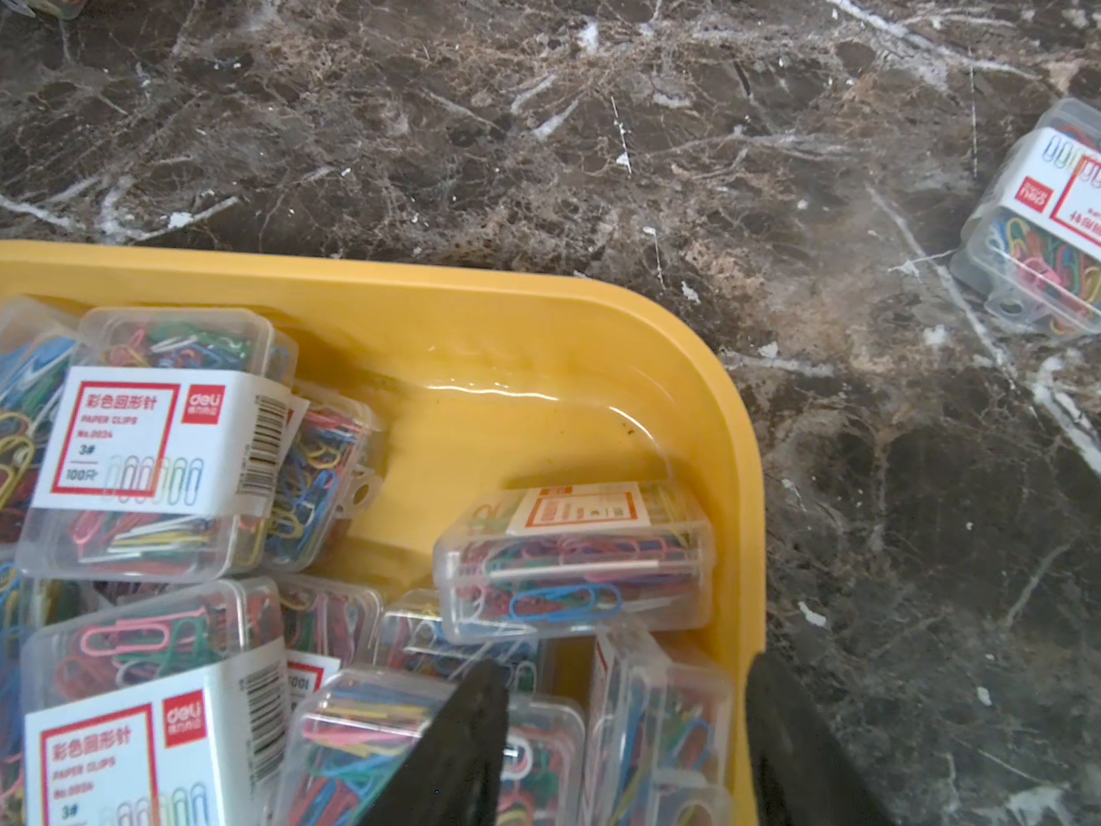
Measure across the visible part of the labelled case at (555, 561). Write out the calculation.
Physical size ≈ 7.0 cm
Endpoints: (433, 569), (715, 551)
Size in the image = √((715 − 433)² + (569 − 551)²) = 283 px
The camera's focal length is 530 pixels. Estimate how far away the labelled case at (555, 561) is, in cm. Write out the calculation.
Distance = focal length × physical size ÷ size in the image = 530 × 7.0 ÷ 283 = 13.1 cm
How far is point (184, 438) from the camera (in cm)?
13.7
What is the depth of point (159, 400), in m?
0.14
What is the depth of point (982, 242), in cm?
18.2
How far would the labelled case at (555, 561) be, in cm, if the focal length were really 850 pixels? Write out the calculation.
Distance = focal length × physical size ÷ size in the image = 850 × 7.0 ÷ 283 = 21.0 cm
